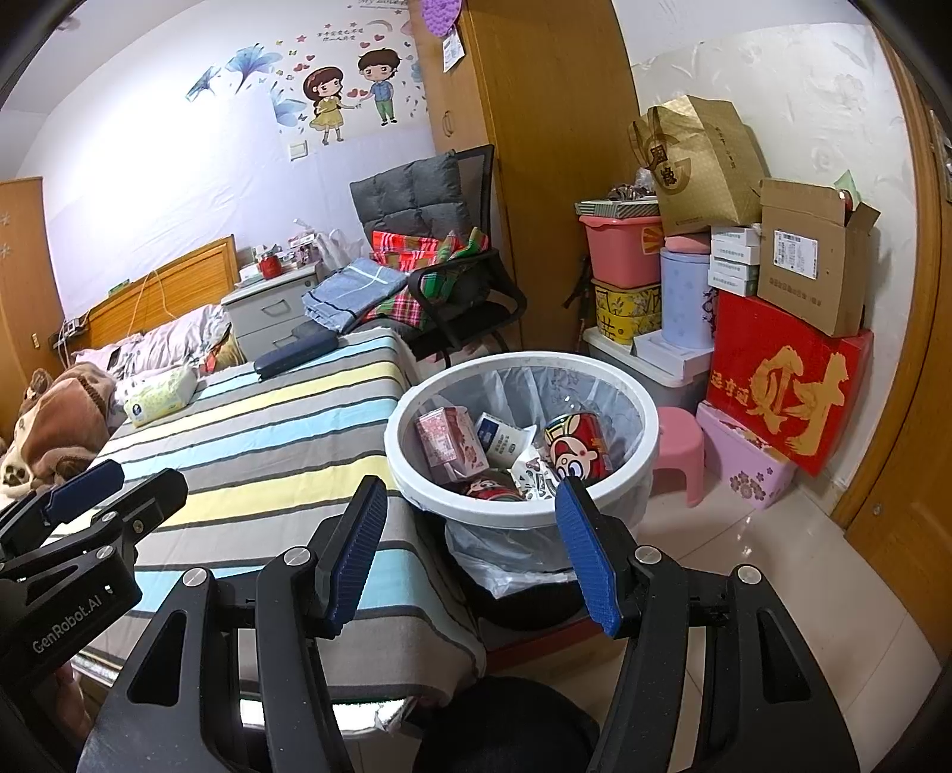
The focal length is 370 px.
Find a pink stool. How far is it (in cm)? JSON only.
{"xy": [682, 449], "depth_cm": 69.2}
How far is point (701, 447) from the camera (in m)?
0.693
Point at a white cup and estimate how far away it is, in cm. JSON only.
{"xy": [503, 440], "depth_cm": 38.5}
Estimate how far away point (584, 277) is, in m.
1.062
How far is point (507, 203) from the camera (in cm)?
91.3
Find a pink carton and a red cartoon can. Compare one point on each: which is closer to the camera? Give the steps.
Pink carton: at (447, 443), depth: about 33.0 cm
Red cartoon can: at (578, 449), depth: about 28.1 cm
Compare the depths: 28.1 < 33.0
Closer to the camera: red cartoon can
